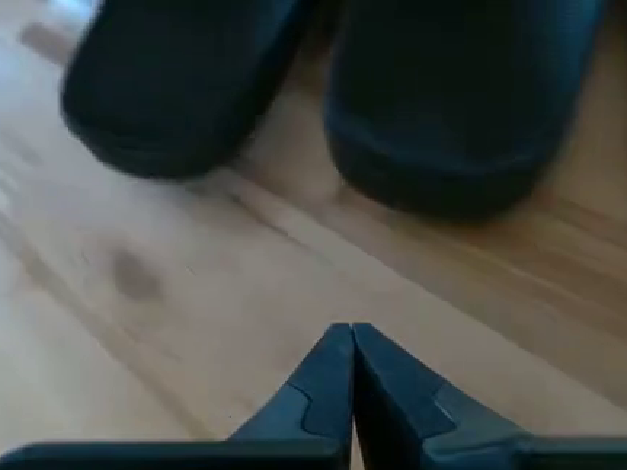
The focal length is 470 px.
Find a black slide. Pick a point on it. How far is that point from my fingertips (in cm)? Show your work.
Where the fingertips would meet: at (354, 341), depth ≈ 10.9 cm
Black slide: at (457, 72), depth ≈ 16.0 cm
Ahead = object depth − fingertip depth = 16.0 − 10.9 = 5.1 cm
Right of the fingertips ≈ 4.0 cm
Down from the fingertips ≈ -8.4 cm
Distance = √(ahead² + right² + down²) = √(5.1² + 4.0² + (-8.4)²) = 10.6 cm
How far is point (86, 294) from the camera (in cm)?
22.3
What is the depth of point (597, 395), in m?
0.139
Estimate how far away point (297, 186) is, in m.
0.203
